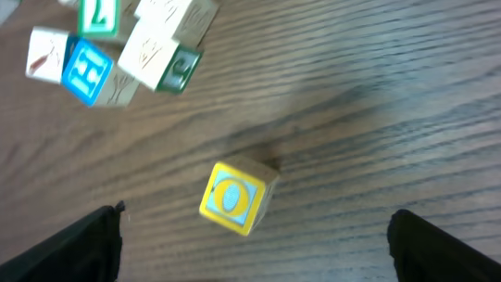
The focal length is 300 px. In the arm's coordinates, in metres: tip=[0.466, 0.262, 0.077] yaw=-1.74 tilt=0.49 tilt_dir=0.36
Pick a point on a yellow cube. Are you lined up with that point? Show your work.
Yellow cube: pixel (243, 180)
Spot straight below the gripper: (299, 172)
Gap right in the picture: about -0.024 m
Gap up in the picture: about 0.001 m
Picture right, in the arm's axes = (cos(yaw), sin(yaw)) = (cos(-1.74), sin(-1.74)) = (-0.168, -0.986)
Picture up, in the arm's axes = (-sin(yaw), cos(yaw)) = (0.986, -0.168)
Move = gap right * picture right + gap up * picture up = -0.024 * (-0.168, -0.986) + 0.001 * (0.986, -0.168) = (0.005, 0.023) m
New position = tip + move = (0.466, 0.262) + (0.005, 0.023) = (0.471, 0.285) m
Distance to move = sqrt(0.005^2 + 0.023^2) = 0.024 m
Lined up (within 0.02 m)? 0.024 >= 0.02, so no
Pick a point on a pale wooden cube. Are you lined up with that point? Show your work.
Pale wooden cube: pixel (177, 6)
Spot straight below the gripper: (299, 172)
Gap right in the picture: about -0.062 m
Gap up in the picture: about 0.092 m
Picture right, in the arm's axes = (cos(yaw), sin(yaw)) = (cos(-1.74), sin(-1.74)) = (-0.168, -0.986)
Picture up, in the arm's axes = (-sin(yaw), cos(yaw)) = (0.986, -0.168)
Move = gap right * picture right + gap up * picture up = -0.062 * (-0.168, -0.986) + 0.092 * (0.986, -0.168) = (0.101, 0.046) m
New position = tip + move = (0.466, 0.262) + (0.101, 0.046) = (0.567, 0.308) m
Distance to move = sqrt(0.101^2 + 0.046^2) = 0.111 m
Lined up (within 0.02 m)? 0.111 >= 0.02, so no
